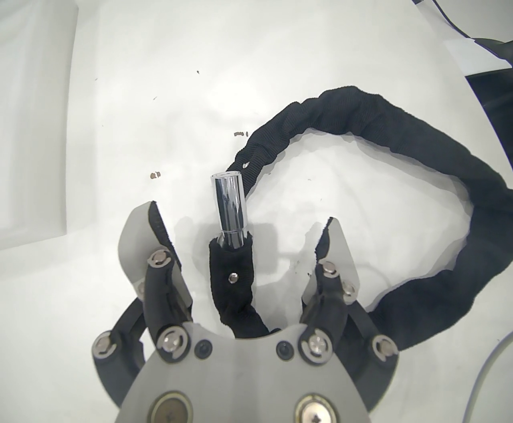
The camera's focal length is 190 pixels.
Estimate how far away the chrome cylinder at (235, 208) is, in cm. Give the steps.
Actual size ~ 1.6 cm
Edge pixels: (218, 212), (245, 207)
Size in pixels = sqrt((245 - 218)**2 + (212 - 207)**2) = 27 px
Distance = focal length * actual size / size in pixels = 190 * 1.6 / 27 = 11.3 cm
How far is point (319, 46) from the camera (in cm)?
16.6
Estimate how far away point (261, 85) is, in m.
0.17
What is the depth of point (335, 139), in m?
0.15
